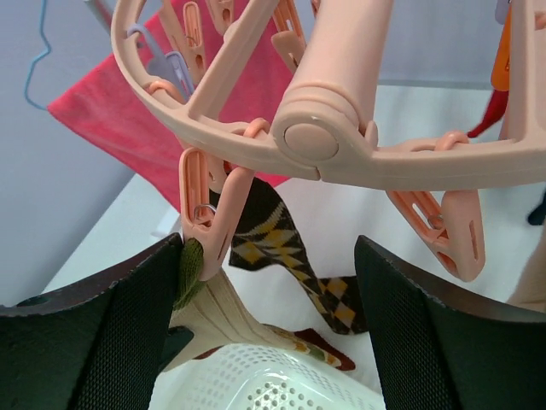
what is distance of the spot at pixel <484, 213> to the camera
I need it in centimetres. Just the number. 41.3
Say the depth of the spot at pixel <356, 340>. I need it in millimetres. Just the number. 385
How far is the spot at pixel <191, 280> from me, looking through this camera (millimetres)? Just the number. 143
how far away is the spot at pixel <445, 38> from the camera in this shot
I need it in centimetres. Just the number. 50.6
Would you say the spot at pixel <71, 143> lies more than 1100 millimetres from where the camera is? No
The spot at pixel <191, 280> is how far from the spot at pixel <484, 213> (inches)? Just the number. 15.8
